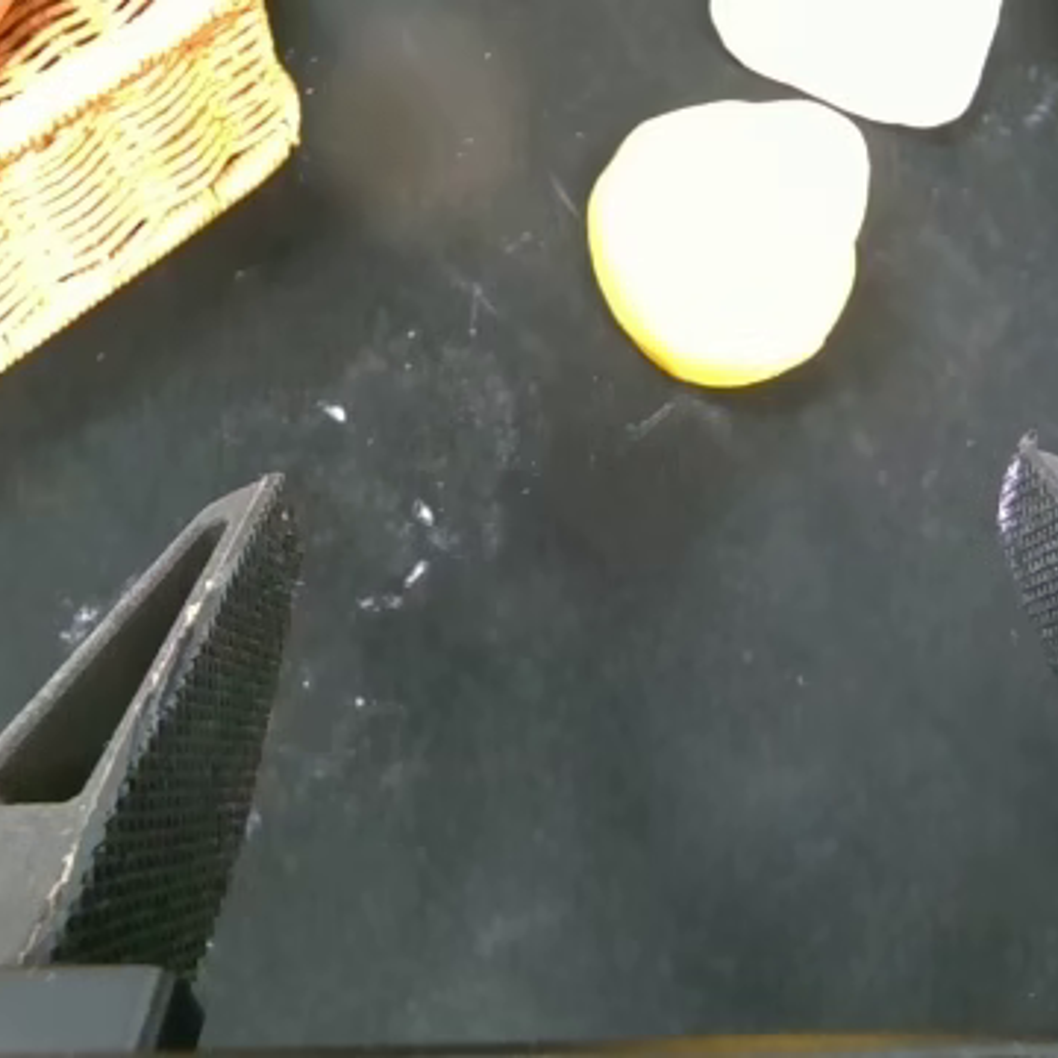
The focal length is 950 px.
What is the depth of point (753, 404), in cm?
27.1
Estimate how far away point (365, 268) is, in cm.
26.7
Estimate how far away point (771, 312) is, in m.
0.243
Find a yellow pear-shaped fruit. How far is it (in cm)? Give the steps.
Location: (724, 216)
Endpoints: (728, 104), (728, 386)
Span in the image = 386 - 104 = 282 px
Real span ~ 7.2 cm
Depth = focal length * real span / span in the image = 950 * 7.2 / 282 = 24.3 cm
